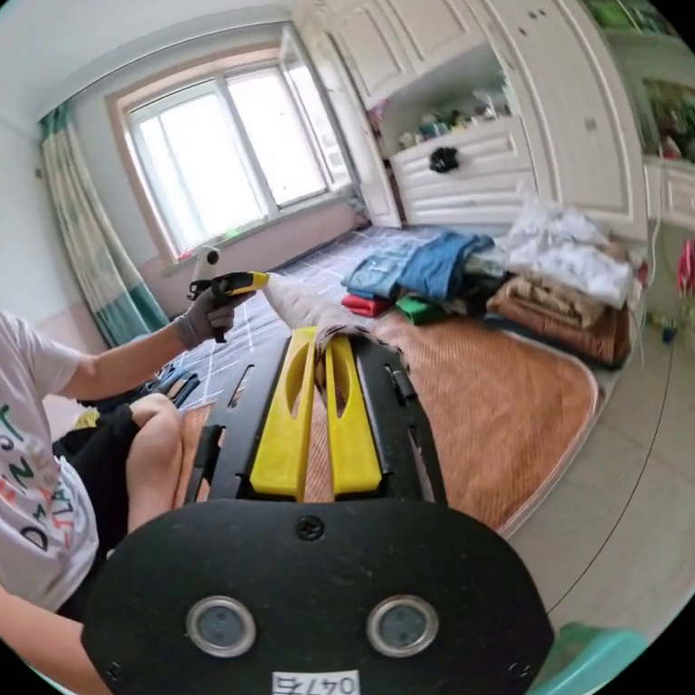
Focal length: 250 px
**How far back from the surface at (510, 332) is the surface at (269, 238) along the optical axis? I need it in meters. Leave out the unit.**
1.43

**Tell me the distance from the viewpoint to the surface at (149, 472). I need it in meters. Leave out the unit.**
0.44

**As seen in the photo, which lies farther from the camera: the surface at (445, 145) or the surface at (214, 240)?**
surface at (214, 240)

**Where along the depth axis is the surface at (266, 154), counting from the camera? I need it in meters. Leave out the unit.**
1.98

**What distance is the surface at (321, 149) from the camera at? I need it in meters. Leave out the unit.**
2.00

